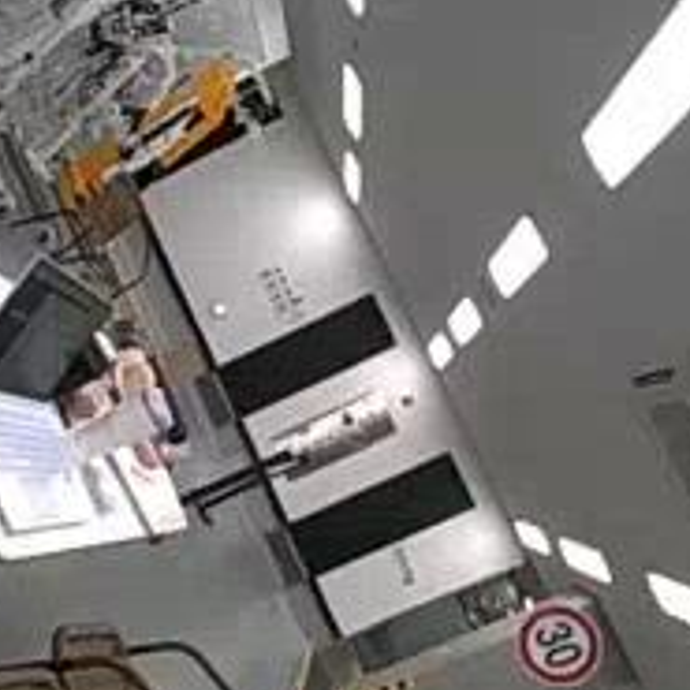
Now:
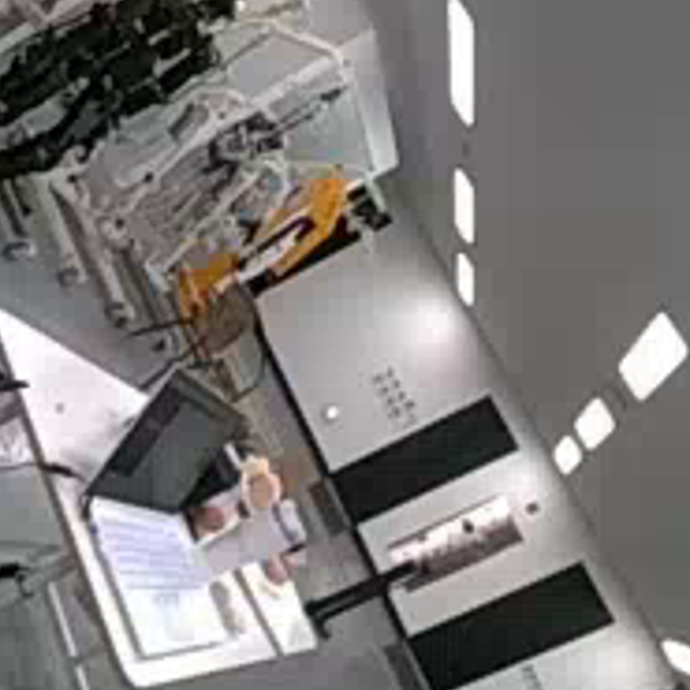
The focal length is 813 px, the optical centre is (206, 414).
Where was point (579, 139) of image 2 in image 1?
[460, 39]
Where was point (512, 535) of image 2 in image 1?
[388, 427]
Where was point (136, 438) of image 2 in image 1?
[1, 326]
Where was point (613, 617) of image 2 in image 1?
[474, 501]
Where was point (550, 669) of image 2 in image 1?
[417, 550]
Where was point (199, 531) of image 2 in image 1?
[71, 418]
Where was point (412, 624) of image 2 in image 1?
[292, 512]
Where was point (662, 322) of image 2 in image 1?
[525, 225]
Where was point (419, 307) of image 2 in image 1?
[307, 204]
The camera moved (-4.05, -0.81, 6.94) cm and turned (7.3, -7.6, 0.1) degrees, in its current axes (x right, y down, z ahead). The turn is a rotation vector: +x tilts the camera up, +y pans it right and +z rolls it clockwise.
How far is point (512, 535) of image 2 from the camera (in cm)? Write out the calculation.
Match in image 1: (388, 427)
Lens distortion: small
Corrected for the turn = (388, 427) rotated by (-7.3, 7.6, -0.1) degrees = (508, 534)
Parallax in x = 508 - 512 = -4 px, too small to triangulate
Depth ≈ 913.8 cm
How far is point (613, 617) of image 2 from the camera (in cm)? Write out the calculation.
Match in image 1: (474, 501)
Lens distortion: small
Corrected for the turn = (474, 501) rotated by (-7.3, 7.6, -0.1) degrees = (608, 615)
Parallax in x = 608 - 613 = -5 px, too small to triangulate
Depth ≈ 882.9 cm
